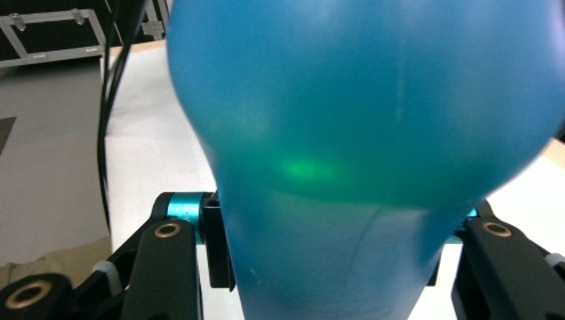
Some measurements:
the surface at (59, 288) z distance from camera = 2.1in
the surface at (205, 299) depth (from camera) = 9.1in
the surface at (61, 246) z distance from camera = 39.9in
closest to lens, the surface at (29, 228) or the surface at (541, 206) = The surface at (541, 206)
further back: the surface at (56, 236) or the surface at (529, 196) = The surface at (56, 236)
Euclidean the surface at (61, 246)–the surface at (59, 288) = 48.8in
